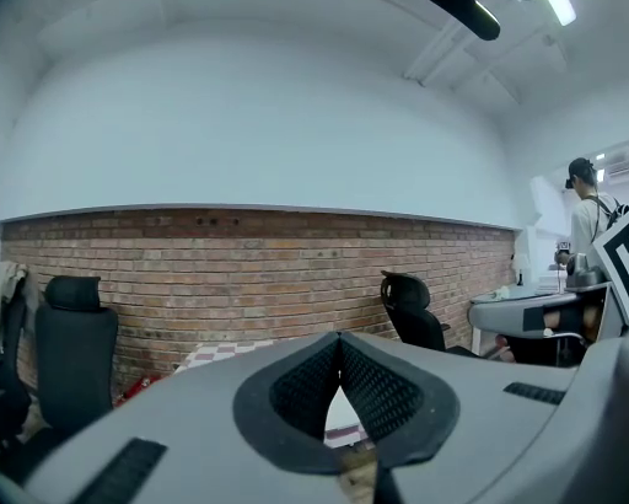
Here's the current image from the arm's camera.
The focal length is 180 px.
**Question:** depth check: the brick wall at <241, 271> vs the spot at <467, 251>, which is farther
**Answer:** The spot at <467, 251>.

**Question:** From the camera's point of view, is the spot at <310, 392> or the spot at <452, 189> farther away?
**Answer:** The spot at <452, 189>.

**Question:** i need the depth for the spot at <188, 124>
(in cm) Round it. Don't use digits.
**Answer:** Seventy-six centimetres.

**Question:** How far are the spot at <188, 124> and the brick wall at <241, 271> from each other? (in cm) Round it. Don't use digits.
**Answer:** Eighty-two centimetres.

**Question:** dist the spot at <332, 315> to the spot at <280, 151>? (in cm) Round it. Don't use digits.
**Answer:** Ninety-one centimetres.

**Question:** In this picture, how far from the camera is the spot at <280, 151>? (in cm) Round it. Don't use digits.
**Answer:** Eighty-seven centimetres.

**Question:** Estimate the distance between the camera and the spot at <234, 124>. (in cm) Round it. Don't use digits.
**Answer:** Eighty-two centimetres.

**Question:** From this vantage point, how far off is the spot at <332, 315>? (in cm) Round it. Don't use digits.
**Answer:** One hundred one centimetres.

